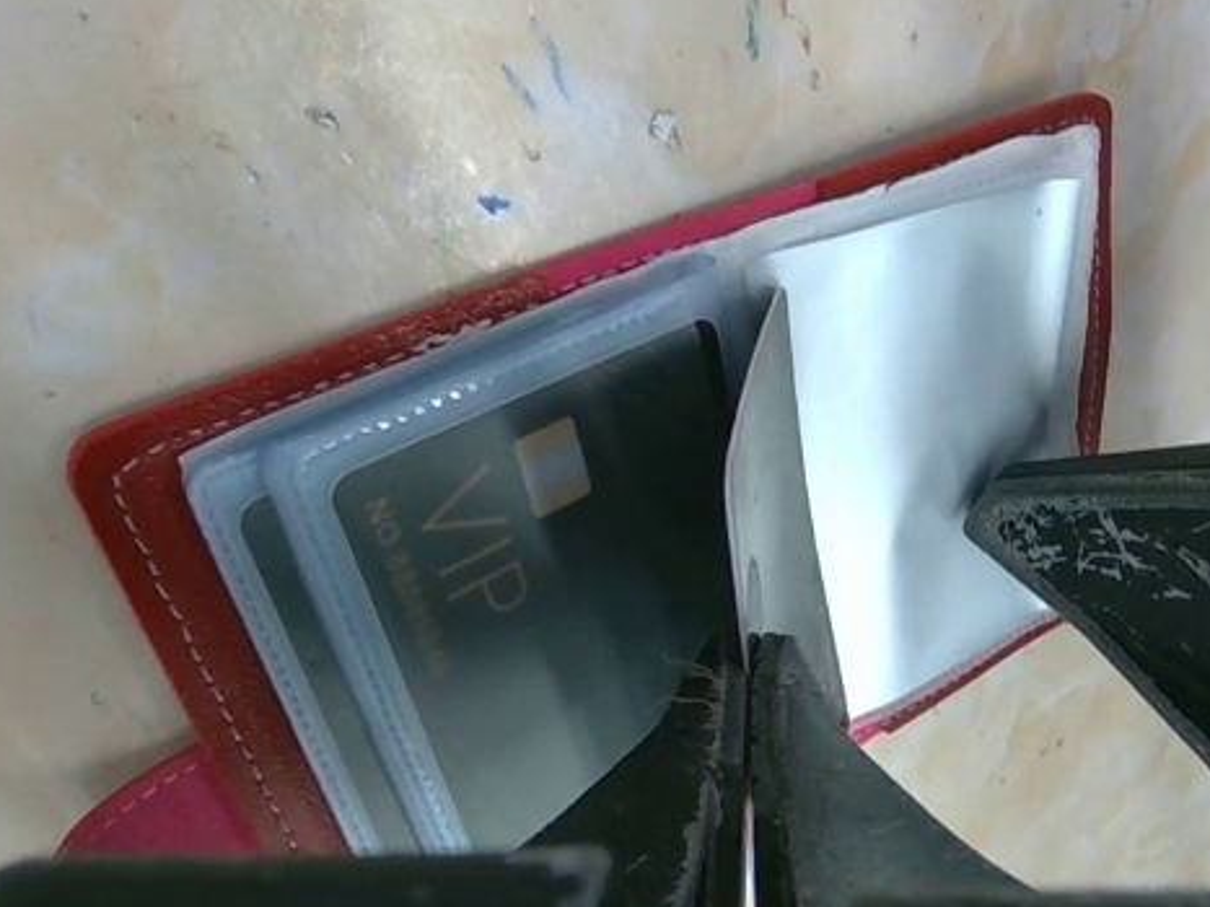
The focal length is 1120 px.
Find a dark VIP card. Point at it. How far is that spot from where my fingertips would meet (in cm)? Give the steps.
Where the fingertips would meet: at (751, 664), depth ≈ 14.9 cm
Dark VIP card: at (537, 524), depth ≈ 14.2 cm
Ahead = object depth - fingertip depth = 14.2 - 14.9 = -0.7 cm
Right of the fingertips ≈ -2.7 cm
Down from the fingertips ≈ -1.8 cm
Total distance = √(ahead² + right² + down²) = √((-0.7)² + (-2.7)² + (-1.8)²) = 3.3 cm
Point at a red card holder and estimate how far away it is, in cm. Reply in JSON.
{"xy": [226, 802], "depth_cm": 13.9}
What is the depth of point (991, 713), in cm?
23.4
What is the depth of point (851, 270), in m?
0.17
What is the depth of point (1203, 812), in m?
0.31
